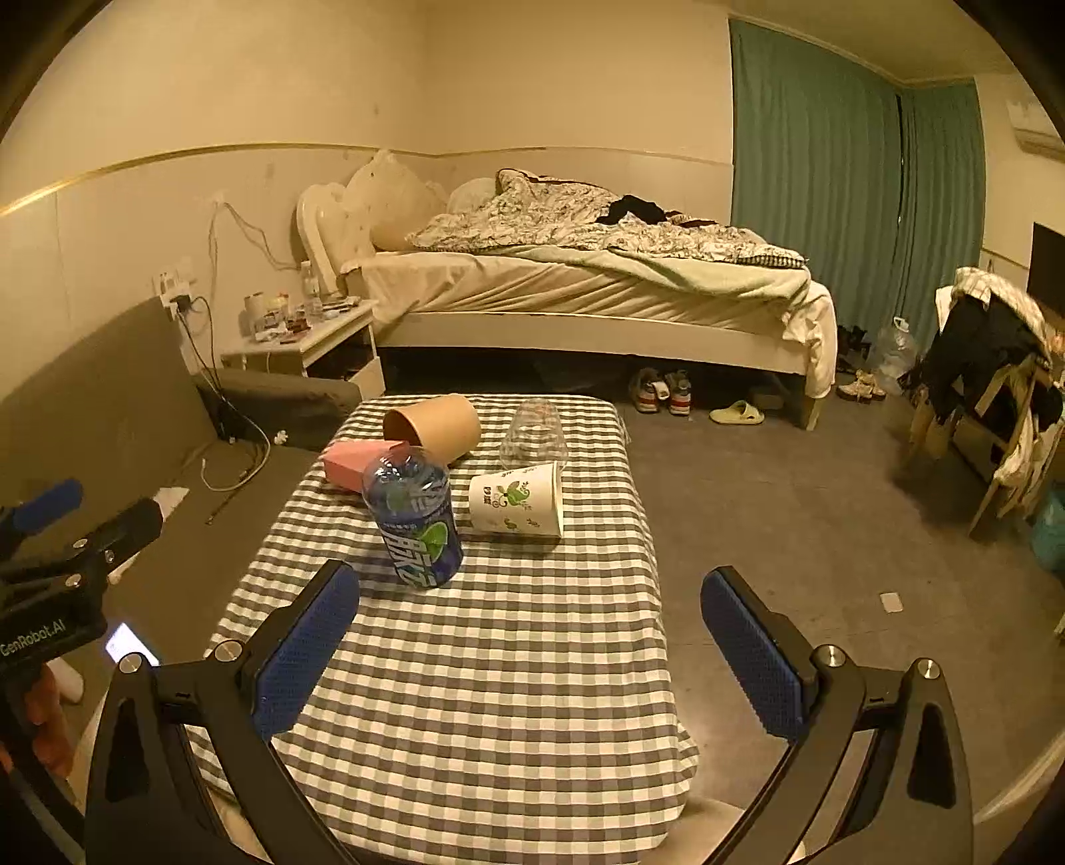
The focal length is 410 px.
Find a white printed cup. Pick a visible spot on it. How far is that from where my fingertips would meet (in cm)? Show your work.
Where the fingertips would meet: at (535, 559), depth ~ 12.9 cm
White printed cup: at (519, 500), depth ~ 35.9 cm
Forward = object depth - fingertip depth = 35.9 - 12.9 = 23.0 cm
Right of the fingertips ~ -1.2 cm
Down from the fingertips ~ 1.0 cm
Distance = sqrt(forward**2 + right**2 + down**2) = sqrt(23.0**2 + (-1.2)**2 + 1.0**2) = 23.1 cm
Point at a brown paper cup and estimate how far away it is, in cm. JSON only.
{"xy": [445, 424], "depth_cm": 44.3}
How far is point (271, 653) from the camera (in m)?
0.06
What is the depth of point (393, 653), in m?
0.28
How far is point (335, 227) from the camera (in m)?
1.40
